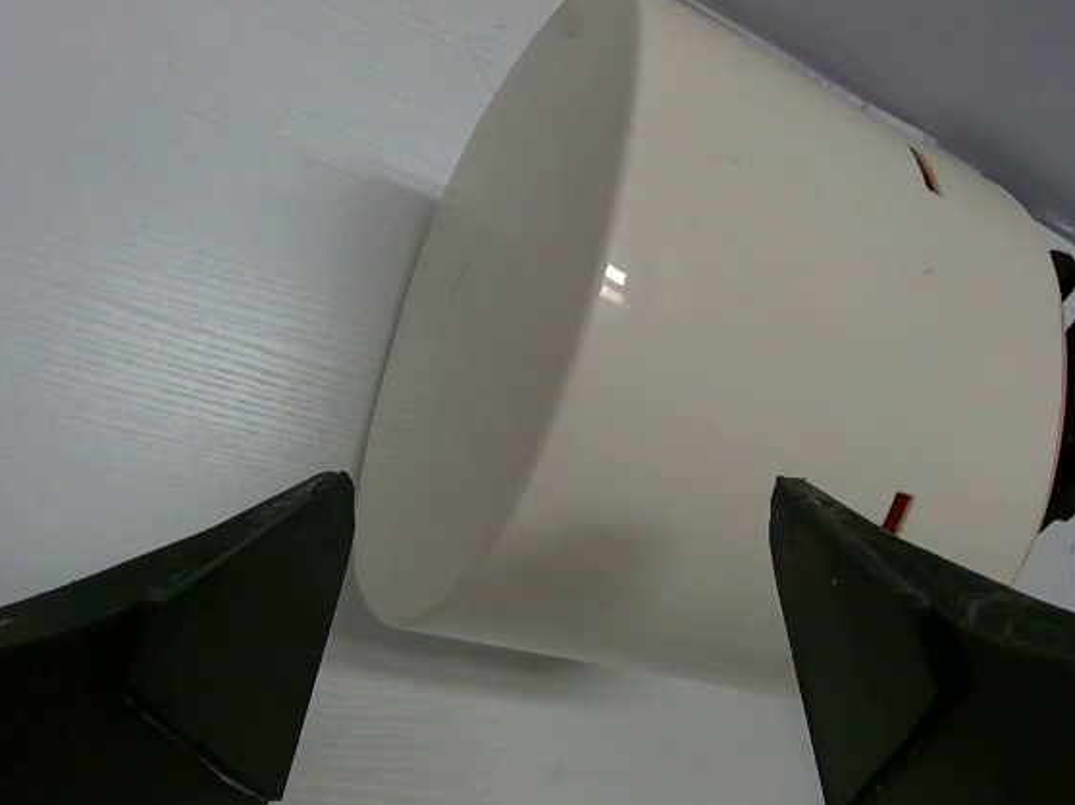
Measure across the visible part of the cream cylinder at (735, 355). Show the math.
Actual span ≈ 18.8 cm
Opposite edges: (658, 669), (805, 79)
Apparent span = sqrt((805 - 658)^2 + (669 - 79)^2) = 608 px
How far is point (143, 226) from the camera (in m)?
0.346
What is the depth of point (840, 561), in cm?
10.7
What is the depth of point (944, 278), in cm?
22.2
